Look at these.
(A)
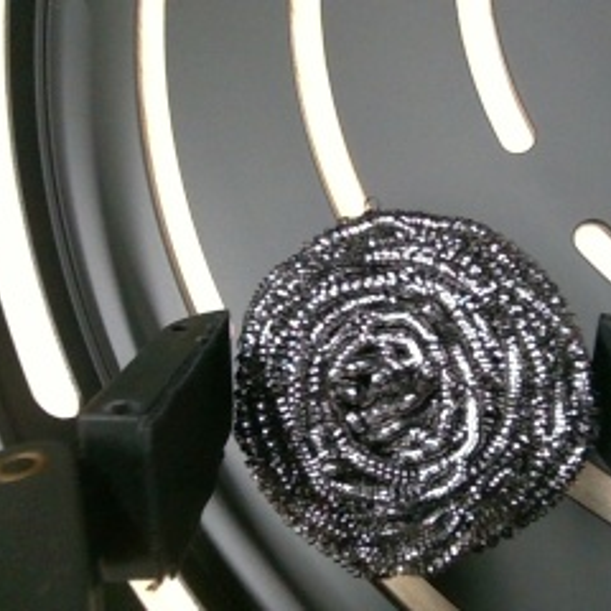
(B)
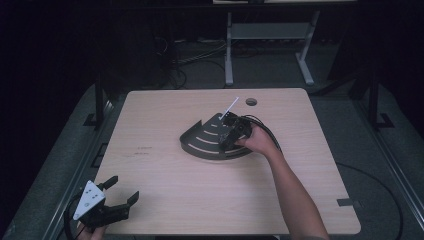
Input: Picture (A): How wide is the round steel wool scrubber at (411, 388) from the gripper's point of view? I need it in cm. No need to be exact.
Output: 5
